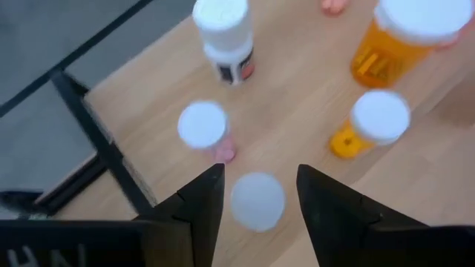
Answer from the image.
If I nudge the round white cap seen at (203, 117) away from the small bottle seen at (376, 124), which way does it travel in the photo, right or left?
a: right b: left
b
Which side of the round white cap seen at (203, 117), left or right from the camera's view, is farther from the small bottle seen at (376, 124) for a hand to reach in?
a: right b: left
b
